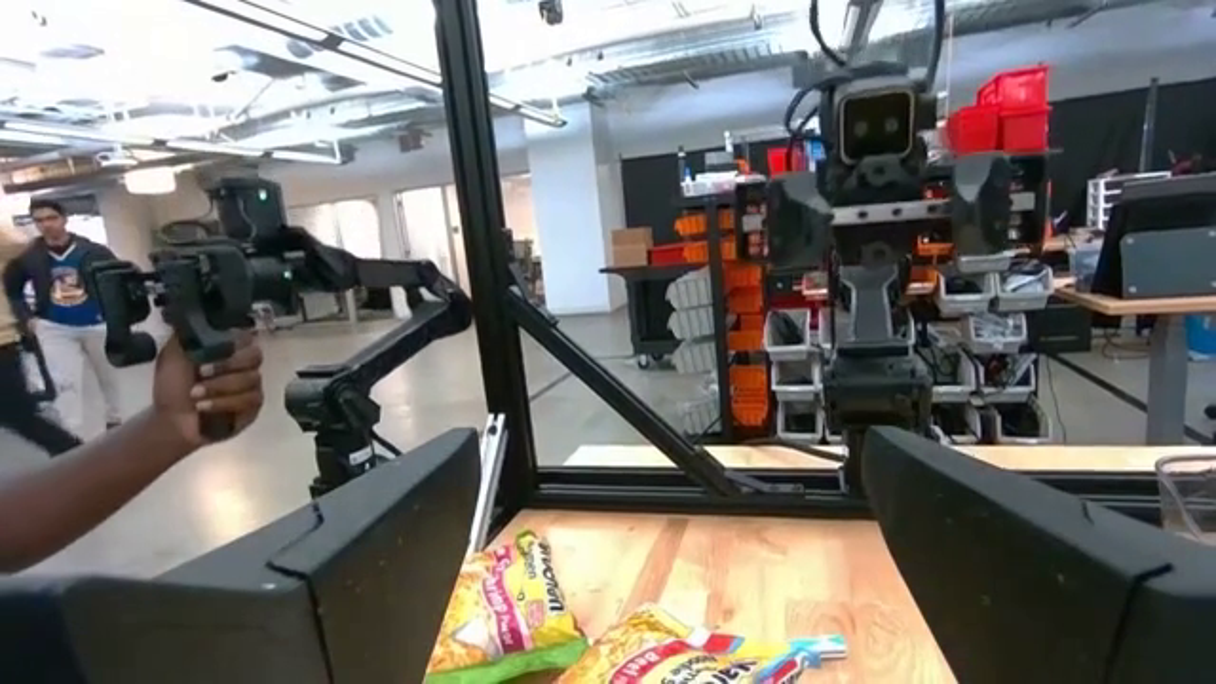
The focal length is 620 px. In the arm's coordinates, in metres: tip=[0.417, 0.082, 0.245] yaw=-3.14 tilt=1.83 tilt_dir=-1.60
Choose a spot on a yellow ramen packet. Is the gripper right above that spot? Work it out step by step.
Yellow ramen packet: at (508, 633)
Spot straight below the gripper: below the image
Offset right in the image ≈ -0.097 m
Offset up in the image ≈ 0.271 m
Image right, in the arm's axes = (cos(yaw), sin(yaw)) = (cos(-3.14), sin(-3.14)) = (-1.000, -0.002)
Image up, in the arm's axes = (-sin(yaw), cos(yaw)) = (0.002, -1.000)
Move = offset right × image right + offset up × image up = -0.097 × (-1.000, -0.002) + 0.271 × (0.002, -1.000) = (0.098, -0.271) m
New position = tip + move = (0.417, 0.082) + (0.098, -0.271) = (0.515, -0.189) m
Length of the move = √(0.098² + (-0.271)²) = 0.288 m
Lined up (within 0.02 m)? 0.288 ≥ 0.02, so no
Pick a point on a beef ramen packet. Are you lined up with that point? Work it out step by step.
Beef ramen packet: at (652, 652)
Spot straight below the gripper: below the image
Offset right in the image ≈ -0.005 m
Offset up in the image ≈ 0.224 m
Image right, in the arm's axes = (cos(yaw), sin(yaw)) = (cos(-3.14), sin(-3.14)) = (-1.000, -0.002)
Image up, in the arm's axes = (-sin(yaw), cos(yaw)) = (0.002, -1.000)
Move = offset right × image right + offset up × image up = -0.005 × (-1.000, -0.002) + 0.224 × (0.002, -1.000) = (0.005, -0.224) m
New position = tip + move = (0.417, 0.082) + (0.005, -0.224) = (0.422, -0.142) m
Length of the move = √(0.005² + (-0.224)²) = 0.224 m
Lined up (within 0.02 m)? 0.224 ≥ 0.02, so no
